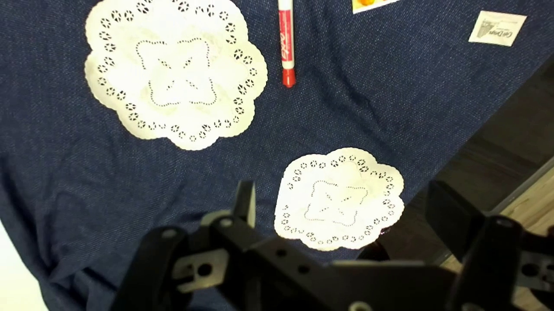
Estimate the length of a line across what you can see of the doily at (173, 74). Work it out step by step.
True size ~ 25.8 cm
Edge pixels: (85, 74), (267, 74)
Apparent size = 267 - 85 = 182 px
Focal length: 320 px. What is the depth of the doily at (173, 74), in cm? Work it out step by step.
Depth = focal length * true size / apparent size = 320 * 25.8 / 182 = 45.4 cm
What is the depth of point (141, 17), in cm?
40.9
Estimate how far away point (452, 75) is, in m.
0.438
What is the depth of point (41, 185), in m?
0.574
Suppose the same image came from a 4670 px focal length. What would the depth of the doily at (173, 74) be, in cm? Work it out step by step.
Depth = focal length * true size / apparent size = 4670 * 25.8 / 182 = 662.0 cm
